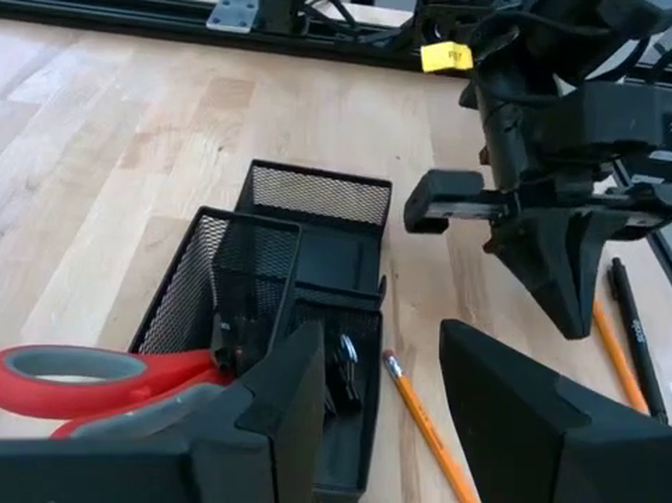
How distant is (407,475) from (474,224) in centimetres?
21.3

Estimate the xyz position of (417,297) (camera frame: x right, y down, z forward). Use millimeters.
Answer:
(58, 33, 325)

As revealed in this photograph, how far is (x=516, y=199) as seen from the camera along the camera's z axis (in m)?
0.277

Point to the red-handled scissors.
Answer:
(97,380)

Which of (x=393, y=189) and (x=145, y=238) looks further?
(x=393, y=189)

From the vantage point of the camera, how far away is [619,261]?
0.363 meters

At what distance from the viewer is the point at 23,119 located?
0.405 meters

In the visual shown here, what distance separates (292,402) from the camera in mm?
68

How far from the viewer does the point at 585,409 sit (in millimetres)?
63

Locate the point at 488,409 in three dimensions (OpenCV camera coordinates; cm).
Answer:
(2.7, 2.8, 7.9)

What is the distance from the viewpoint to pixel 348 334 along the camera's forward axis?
0.267 m

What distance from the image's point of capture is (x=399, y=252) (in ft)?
1.154

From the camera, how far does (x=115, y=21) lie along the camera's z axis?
516 millimetres

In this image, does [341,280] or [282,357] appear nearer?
[282,357]

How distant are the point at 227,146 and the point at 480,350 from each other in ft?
1.205

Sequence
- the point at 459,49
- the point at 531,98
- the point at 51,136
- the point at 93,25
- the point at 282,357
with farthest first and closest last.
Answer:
the point at 93,25 > the point at 51,136 > the point at 459,49 > the point at 531,98 > the point at 282,357

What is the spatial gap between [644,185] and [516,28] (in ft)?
0.438
